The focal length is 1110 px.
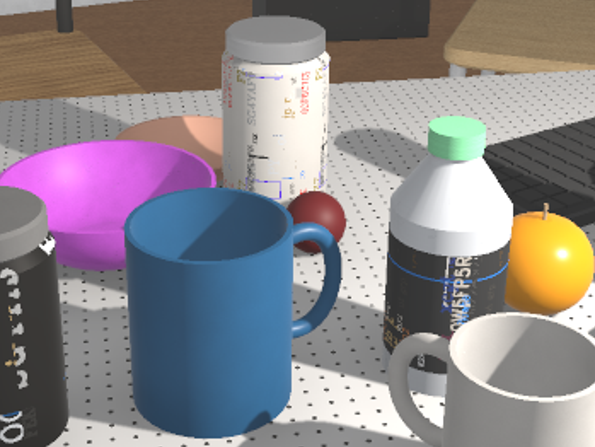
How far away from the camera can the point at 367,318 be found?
69.0 centimetres

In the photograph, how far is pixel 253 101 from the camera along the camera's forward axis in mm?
744

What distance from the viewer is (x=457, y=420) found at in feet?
1.638

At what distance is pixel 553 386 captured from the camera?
0.540m

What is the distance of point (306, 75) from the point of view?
739mm

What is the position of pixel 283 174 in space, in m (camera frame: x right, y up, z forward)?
(-0.009, 0.034, 0.766)

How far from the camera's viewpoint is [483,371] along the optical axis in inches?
21.29

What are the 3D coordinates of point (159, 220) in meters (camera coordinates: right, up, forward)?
(-0.076, 0.001, 0.606)

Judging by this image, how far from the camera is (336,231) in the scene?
0.744 metres

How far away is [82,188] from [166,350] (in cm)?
27.1

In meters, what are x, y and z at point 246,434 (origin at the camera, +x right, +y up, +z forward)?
(-0.027, -0.110, 0.587)

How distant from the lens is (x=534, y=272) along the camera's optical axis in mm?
662

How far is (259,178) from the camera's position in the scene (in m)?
0.768
